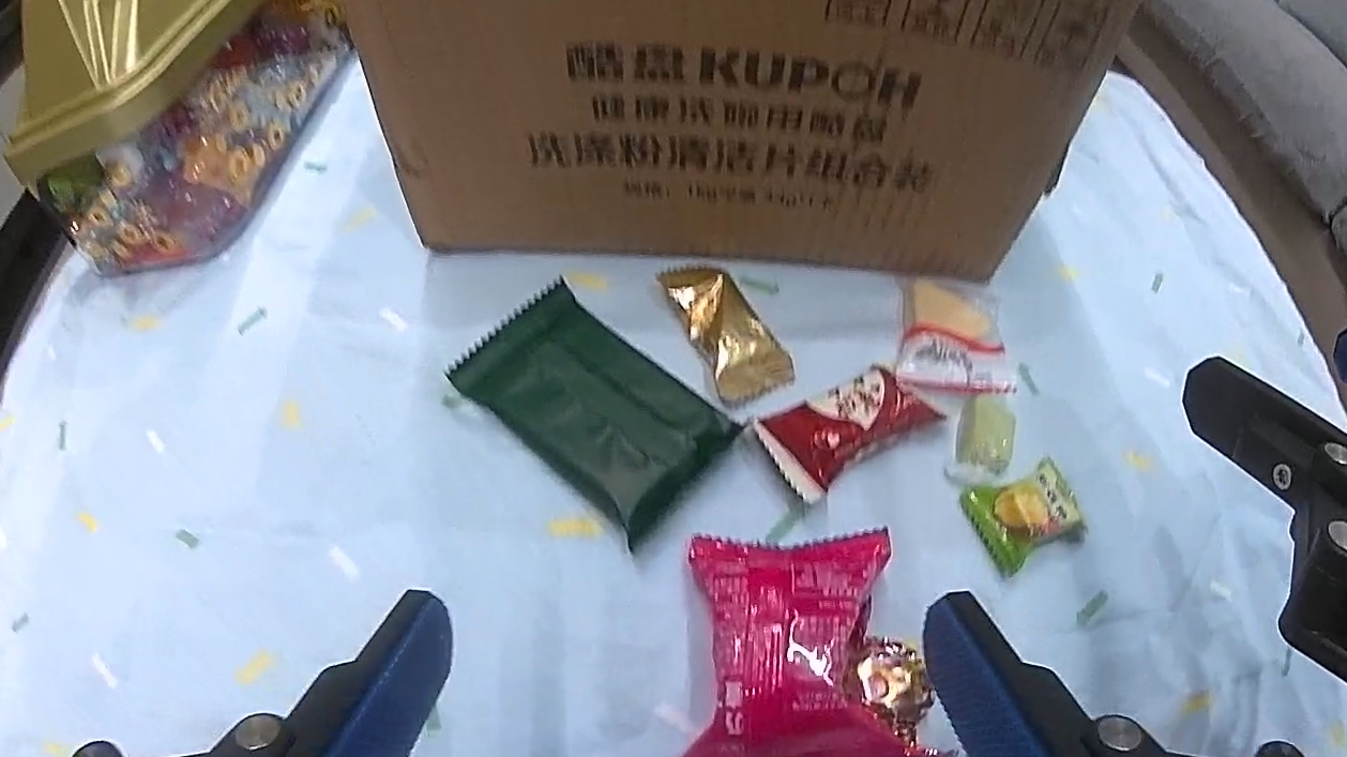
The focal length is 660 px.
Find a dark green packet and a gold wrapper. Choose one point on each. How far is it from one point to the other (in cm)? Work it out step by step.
Dark green packet: at (578, 394), depth ≈ 20.7 cm
Gold wrapper: at (745, 361), depth ≈ 21.7 cm
Difference across the image ≈ 5.5 cm
Depth difference = 21.7 - 20.7 = 1.0 cm
Total distance = √(difference across the image² + depth difference²) = √(5.5² + 1.0²) = 5.6 cm
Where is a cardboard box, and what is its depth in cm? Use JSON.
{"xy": [632, 27], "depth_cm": 15.8}
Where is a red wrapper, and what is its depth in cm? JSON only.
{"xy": [829, 433], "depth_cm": 19.4}
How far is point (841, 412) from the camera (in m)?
0.198
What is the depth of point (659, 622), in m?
0.183
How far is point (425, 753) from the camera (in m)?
0.160
